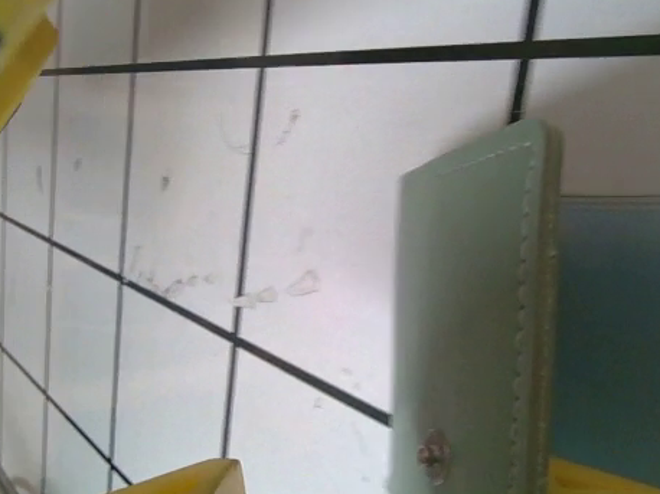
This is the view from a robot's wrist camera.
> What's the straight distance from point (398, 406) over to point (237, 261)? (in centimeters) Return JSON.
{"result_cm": 9.5}
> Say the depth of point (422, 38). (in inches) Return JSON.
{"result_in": 5.9}
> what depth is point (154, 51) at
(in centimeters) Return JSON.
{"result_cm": 25.5}
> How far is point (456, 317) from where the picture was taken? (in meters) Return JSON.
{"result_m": 0.100}
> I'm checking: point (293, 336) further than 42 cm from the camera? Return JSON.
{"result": false}
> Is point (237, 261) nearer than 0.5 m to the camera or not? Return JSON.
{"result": true}
